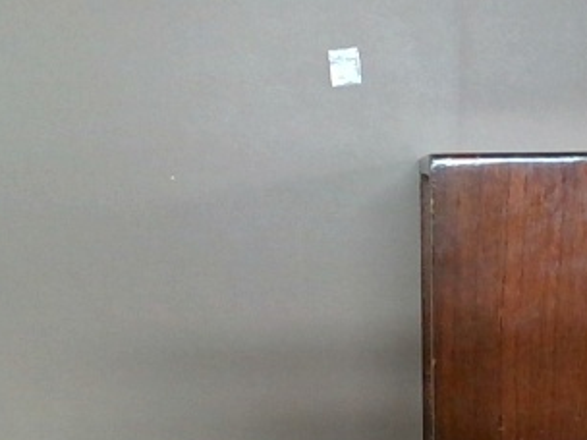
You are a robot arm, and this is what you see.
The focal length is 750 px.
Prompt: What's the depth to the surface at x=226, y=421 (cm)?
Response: 63.2 cm

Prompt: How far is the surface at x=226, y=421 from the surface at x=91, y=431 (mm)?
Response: 114 mm

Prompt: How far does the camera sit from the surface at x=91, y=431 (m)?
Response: 0.648 m

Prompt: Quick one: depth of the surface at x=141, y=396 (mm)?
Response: 640 mm

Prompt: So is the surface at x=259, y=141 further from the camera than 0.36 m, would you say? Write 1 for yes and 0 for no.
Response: 1

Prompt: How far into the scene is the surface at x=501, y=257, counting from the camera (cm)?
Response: 39.1 cm

